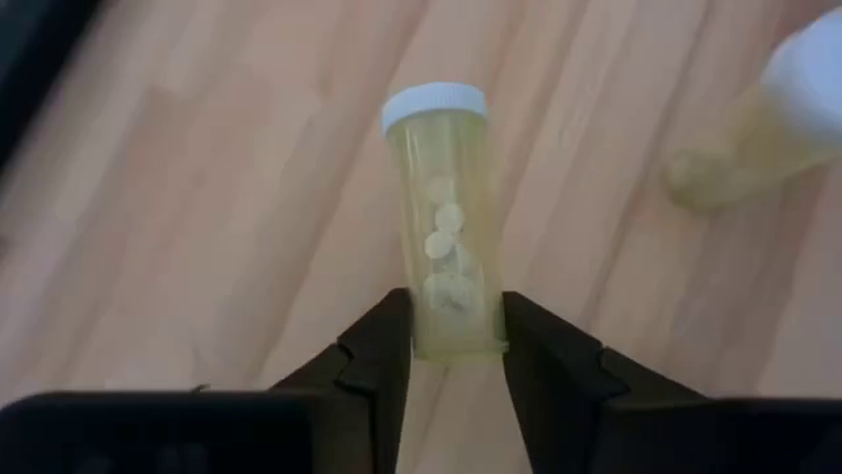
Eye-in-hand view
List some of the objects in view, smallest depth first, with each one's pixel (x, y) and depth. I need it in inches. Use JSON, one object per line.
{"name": "white pill", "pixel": [440, 244], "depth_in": 3.6}
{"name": "white pill", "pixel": [450, 217], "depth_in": 3.6}
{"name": "white pill", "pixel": [449, 292], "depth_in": 3.6}
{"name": "white pill", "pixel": [440, 190], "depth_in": 3.7}

